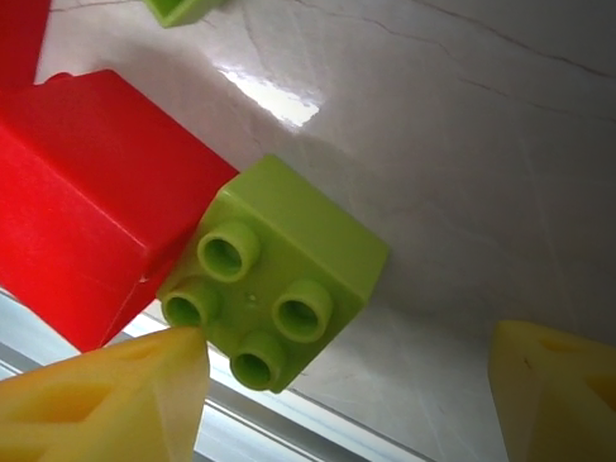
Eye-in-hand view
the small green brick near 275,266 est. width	3 centimeters
